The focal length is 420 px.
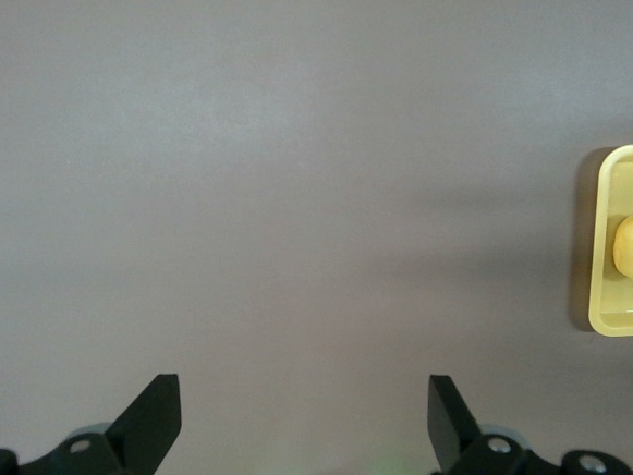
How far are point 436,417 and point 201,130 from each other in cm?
53.0

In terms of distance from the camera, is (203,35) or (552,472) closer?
(552,472)

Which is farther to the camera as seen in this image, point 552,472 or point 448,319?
point 448,319

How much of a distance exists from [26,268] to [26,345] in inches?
5.12

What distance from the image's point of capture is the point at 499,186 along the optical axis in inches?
22.20

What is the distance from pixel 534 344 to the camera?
0.603 m

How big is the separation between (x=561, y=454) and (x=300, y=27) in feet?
2.411

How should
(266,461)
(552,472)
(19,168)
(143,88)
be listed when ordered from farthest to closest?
(266,461) > (19,168) > (143,88) > (552,472)

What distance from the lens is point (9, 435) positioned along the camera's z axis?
2.362ft

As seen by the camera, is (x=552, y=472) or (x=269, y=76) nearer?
(x=552, y=472)

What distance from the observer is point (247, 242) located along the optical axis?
2.007 feet

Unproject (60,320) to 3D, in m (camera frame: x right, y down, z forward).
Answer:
(-0.399, 0.130, 0.667)

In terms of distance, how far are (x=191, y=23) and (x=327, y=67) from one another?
18.7 centimetres

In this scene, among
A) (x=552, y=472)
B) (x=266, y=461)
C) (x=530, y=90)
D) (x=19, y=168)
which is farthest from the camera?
(x=266, y=461)

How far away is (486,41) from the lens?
0.529m

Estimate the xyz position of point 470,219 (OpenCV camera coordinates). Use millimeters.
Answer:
(212, -25, 576)

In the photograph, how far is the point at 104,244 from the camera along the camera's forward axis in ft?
2.080

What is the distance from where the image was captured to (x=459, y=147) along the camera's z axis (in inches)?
21.96

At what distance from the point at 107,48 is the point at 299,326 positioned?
46.5 centimetres

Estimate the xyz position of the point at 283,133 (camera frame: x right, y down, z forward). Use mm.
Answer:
(-44, -141, 576)

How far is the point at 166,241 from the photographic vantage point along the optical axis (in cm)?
62.3

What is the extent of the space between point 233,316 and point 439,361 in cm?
31.6

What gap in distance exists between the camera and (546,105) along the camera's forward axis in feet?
1.761
